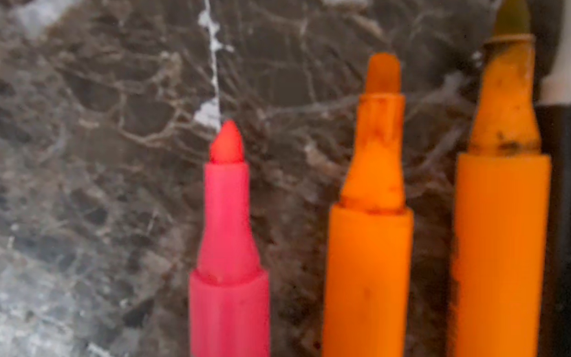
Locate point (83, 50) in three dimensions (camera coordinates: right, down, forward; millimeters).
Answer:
(-38, -22, 83)

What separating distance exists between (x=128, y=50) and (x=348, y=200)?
4.8 centimetres

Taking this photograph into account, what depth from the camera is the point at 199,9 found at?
86 millimetres

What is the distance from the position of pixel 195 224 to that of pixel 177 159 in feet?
0.041

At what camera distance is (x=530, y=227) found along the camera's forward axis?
8.8 centimetres

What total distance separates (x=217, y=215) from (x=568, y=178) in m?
0.063

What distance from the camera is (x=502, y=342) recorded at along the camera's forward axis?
8.9cm

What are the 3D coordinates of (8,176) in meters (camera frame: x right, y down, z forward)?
(-0.053, 0.000, 0.083)

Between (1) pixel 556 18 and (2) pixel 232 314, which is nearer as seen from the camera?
(2) pixel 232 314

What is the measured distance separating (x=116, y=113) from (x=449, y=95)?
66 mm

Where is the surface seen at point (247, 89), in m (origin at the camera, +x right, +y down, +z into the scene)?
(-0.008, -0.016, 0.090)

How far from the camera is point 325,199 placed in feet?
0.311

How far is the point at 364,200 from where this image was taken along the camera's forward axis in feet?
0.274

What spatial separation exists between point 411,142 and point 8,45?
0.080 m

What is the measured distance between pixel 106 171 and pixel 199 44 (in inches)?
1.14

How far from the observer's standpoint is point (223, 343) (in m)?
0.079

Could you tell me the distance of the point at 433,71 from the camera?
0.096 meters

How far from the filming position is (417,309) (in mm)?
101

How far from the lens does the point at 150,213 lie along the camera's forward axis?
89 millimetres
